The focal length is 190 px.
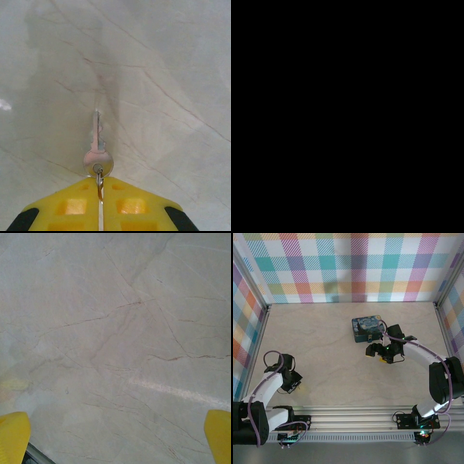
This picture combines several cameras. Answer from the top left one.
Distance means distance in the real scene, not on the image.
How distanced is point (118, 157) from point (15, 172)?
0.053m

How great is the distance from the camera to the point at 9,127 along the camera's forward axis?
8.1 centimetres

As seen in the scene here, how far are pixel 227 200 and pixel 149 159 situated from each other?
0.073 meters

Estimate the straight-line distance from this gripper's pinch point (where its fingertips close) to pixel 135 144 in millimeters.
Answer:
28

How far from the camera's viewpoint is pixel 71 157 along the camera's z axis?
0.309 ft

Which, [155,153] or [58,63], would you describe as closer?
[58,63]

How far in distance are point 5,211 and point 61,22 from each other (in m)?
0.099

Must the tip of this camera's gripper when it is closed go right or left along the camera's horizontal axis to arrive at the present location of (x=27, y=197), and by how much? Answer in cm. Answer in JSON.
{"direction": "left", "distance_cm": 4.0}

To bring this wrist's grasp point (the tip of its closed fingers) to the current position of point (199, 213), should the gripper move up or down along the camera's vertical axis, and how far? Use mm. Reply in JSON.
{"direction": "down", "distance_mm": 32}

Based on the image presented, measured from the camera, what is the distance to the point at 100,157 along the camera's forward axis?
0.095m

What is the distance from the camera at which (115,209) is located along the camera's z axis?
0.063 metres

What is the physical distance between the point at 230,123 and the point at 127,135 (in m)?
0.060

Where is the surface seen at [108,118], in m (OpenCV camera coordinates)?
(-0.003, 0.001, 0.091)

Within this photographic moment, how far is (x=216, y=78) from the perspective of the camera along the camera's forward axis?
0.318ft

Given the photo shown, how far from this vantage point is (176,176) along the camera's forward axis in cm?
11.5

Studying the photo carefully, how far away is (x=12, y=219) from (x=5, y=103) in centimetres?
6.8

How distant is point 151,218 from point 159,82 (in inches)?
2.27

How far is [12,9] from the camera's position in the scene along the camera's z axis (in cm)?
6.6

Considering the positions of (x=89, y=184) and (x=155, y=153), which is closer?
(x=89, y=184)

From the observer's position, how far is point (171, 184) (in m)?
0.117

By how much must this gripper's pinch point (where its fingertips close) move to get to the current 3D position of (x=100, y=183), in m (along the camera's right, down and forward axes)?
(0.001, -0.006, -0.010)

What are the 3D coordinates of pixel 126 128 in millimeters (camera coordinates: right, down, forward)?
(5, 7, 95)

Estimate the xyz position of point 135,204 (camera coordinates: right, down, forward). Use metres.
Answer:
(0.008, 0.034, 0.073)

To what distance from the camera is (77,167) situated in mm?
97

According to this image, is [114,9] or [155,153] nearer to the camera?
[114,9]
